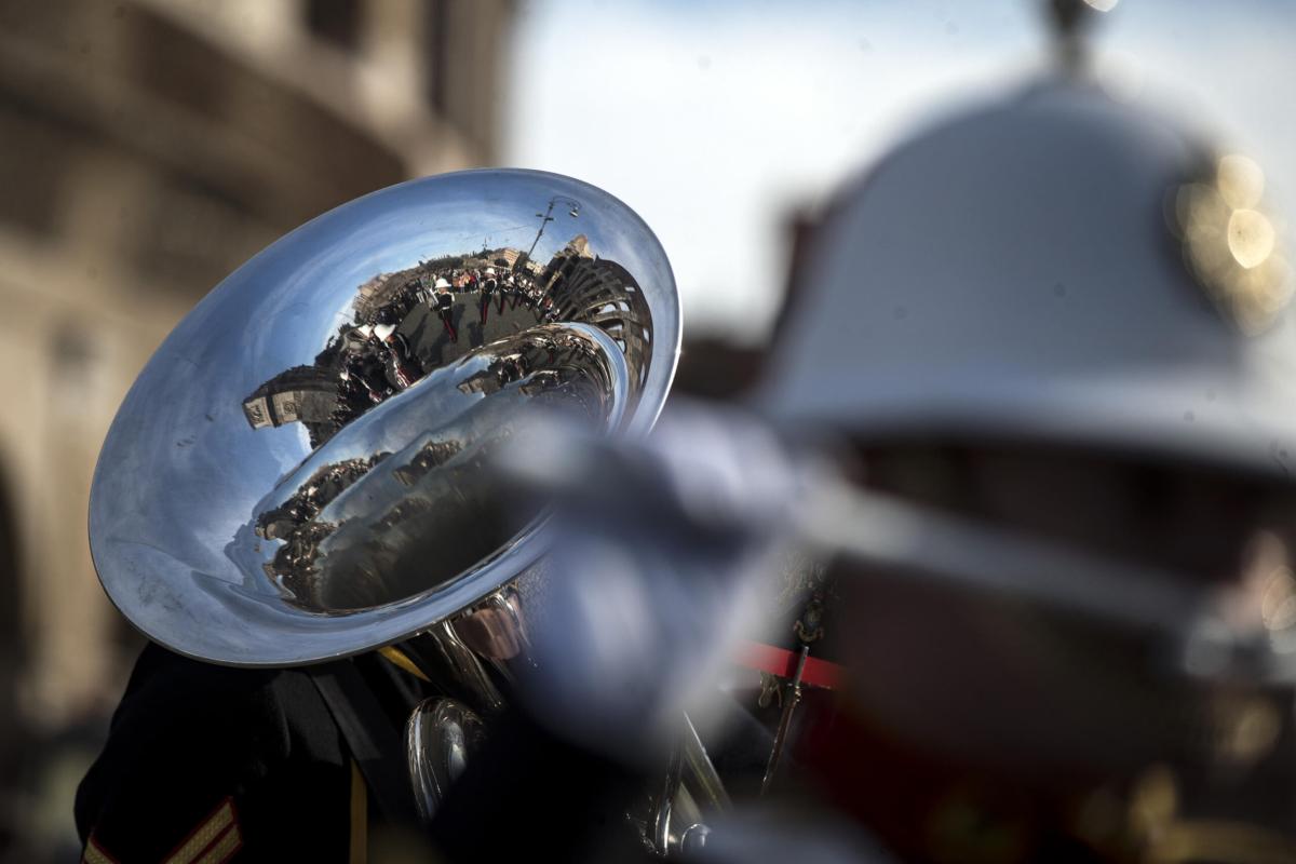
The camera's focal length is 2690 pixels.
In this image, the depth of the chrome sousaphone bell is roughly two hundred seventy-one centimetres.
Looking through the camera, the surface at x=1103, y=726 is about one hundred ninety-four centimetres away.
The surface at x=333, y=285 appears at a camera distance of two hundred seventy-three centimetres.
The surface at x=327, y=265 has a depth from the camera of two hundred seventy-three centimetres.
The z-distance from the camera to the surface at x=476, y=198 is two hundred seventy-three centimetres.
